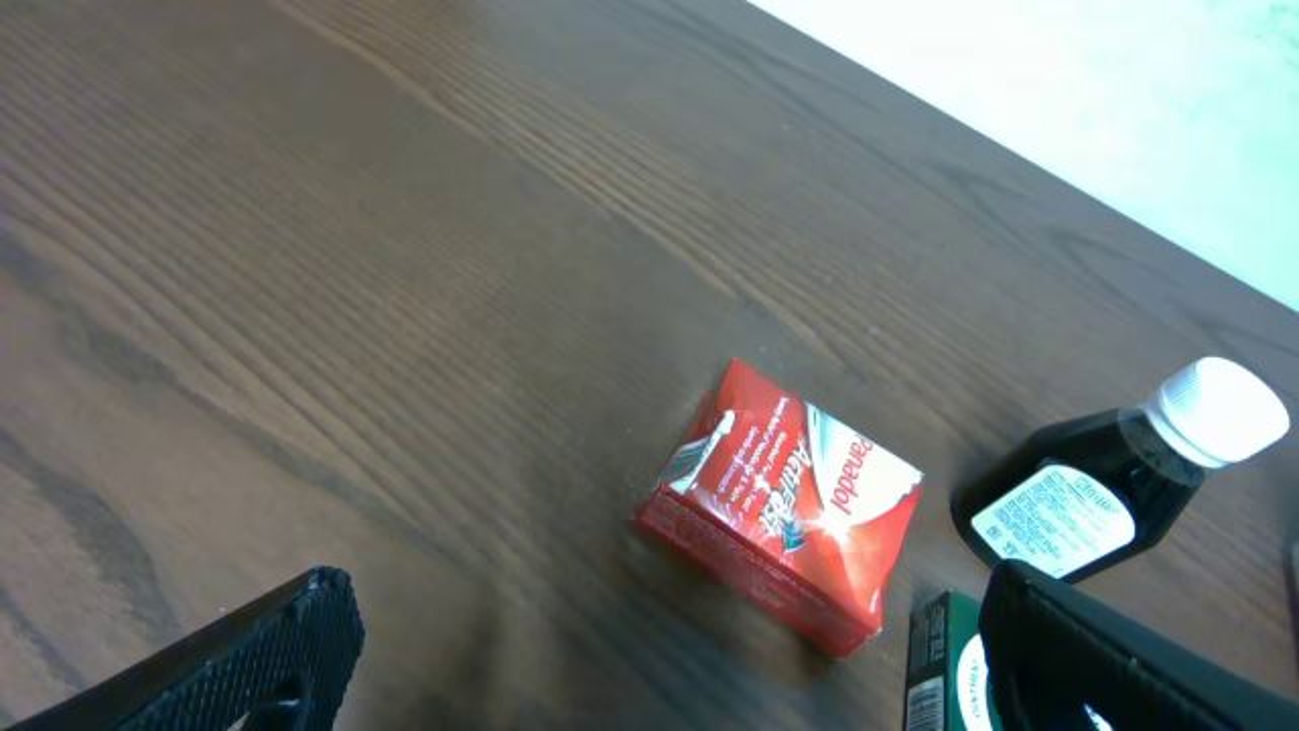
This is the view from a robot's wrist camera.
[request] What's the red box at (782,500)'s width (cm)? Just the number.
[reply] 8
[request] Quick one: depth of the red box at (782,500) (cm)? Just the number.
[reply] 22
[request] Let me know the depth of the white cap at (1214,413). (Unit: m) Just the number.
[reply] 0.19
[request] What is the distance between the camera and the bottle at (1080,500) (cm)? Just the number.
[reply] 23
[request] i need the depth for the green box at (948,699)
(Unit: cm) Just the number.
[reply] 20
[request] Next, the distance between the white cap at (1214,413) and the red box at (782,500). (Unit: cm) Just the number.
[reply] 13
